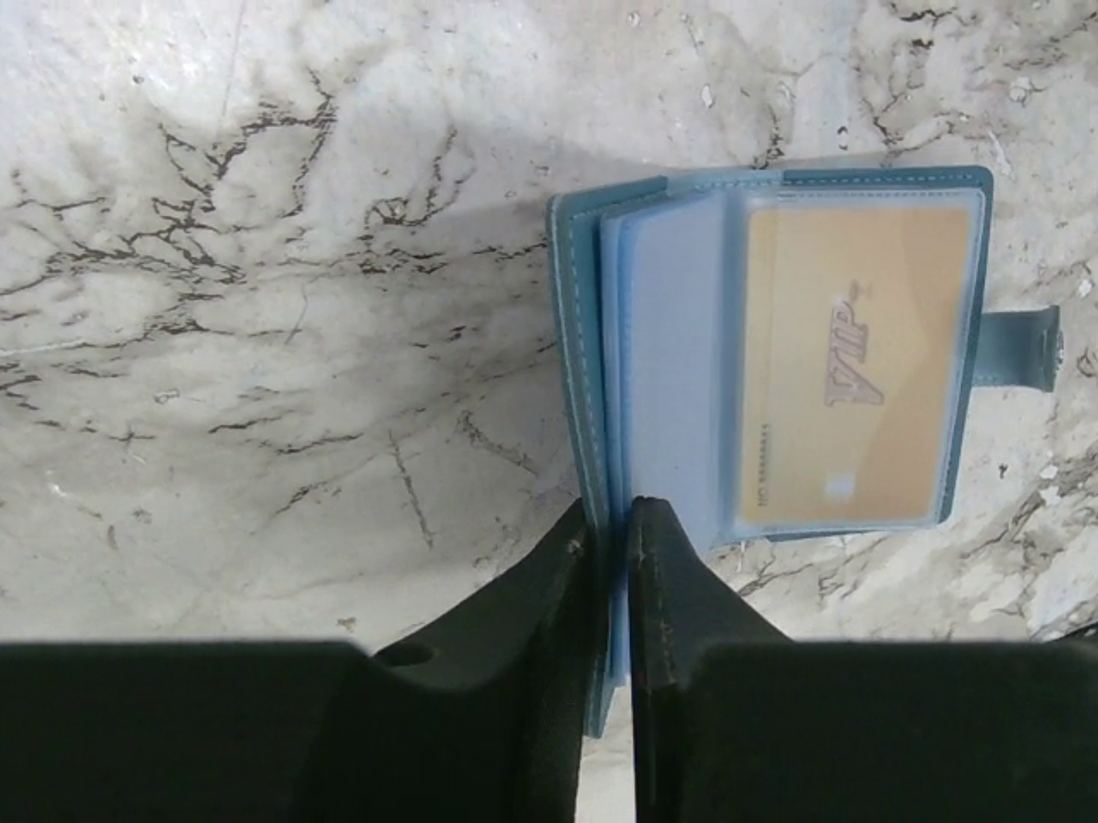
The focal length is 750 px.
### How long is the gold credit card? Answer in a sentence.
I make the gold credit card about 86 mm.

